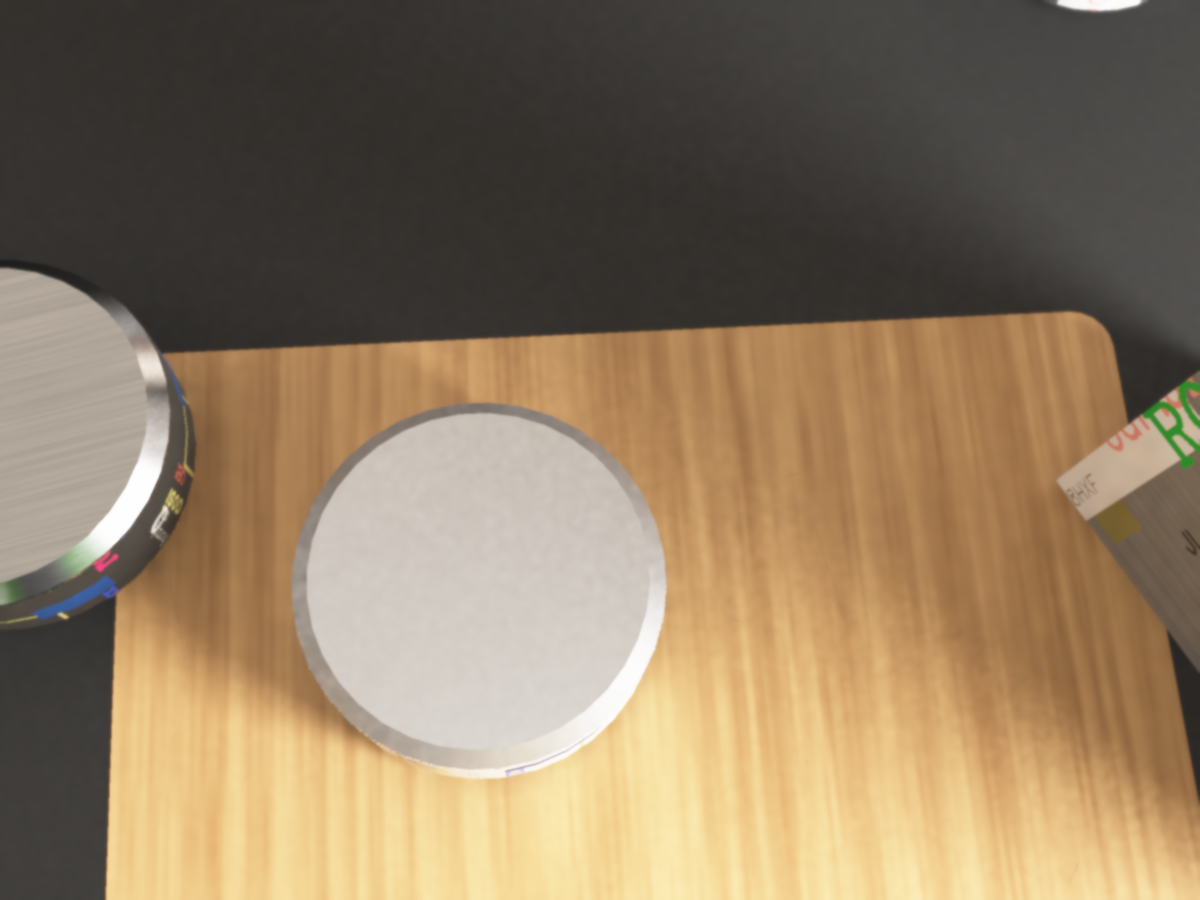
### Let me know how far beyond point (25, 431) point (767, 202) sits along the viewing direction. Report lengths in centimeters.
Around 6.5 cm, I think.

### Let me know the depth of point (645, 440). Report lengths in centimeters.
It's 36.1 cm away.

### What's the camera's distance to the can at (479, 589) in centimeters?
That's 31.2 cm.

